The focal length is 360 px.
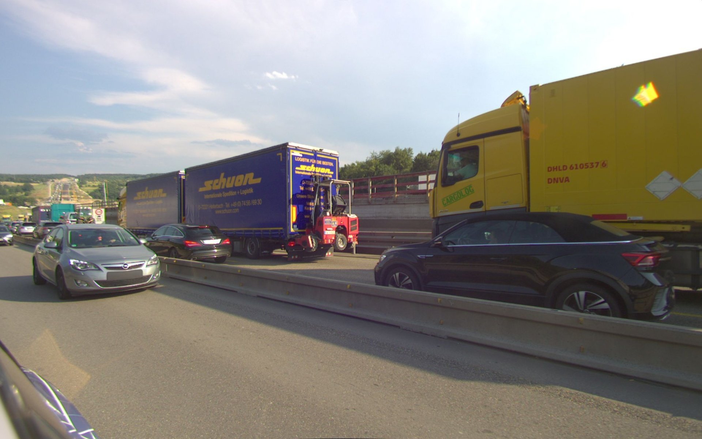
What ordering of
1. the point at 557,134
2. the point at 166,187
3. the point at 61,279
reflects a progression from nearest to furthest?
1. the point at 557,134
2. the point at 61,279
3. the point at 166,187

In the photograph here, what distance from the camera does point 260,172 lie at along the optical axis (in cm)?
1351

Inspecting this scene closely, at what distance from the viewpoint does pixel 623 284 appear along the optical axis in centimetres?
422

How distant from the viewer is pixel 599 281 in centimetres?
430

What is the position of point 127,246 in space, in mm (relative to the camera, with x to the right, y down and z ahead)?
(-4918, 618, 8216)

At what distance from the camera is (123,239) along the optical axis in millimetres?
9078

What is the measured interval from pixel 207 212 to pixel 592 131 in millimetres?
14278

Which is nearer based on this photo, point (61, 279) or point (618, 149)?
point (618, 149)

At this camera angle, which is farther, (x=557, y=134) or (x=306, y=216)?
(x=306, y=216)

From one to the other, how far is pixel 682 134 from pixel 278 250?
13.4 metres

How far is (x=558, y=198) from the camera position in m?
6.85

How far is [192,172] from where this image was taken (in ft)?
55.9

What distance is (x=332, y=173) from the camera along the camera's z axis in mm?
14182

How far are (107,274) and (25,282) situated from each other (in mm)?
3557

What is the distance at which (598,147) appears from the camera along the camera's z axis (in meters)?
6.42

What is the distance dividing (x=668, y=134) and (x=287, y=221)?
32.2ft

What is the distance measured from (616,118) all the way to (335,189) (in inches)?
357

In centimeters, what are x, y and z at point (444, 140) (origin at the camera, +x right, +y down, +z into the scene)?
(230, -177, 851)

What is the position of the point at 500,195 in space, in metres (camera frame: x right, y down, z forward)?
(3.21, -0.46, 7.56)

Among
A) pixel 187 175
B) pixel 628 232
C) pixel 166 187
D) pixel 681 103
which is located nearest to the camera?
pixel 628 232

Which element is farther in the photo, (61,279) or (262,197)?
(262,197)

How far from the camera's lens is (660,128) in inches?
233

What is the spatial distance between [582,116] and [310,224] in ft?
28.2
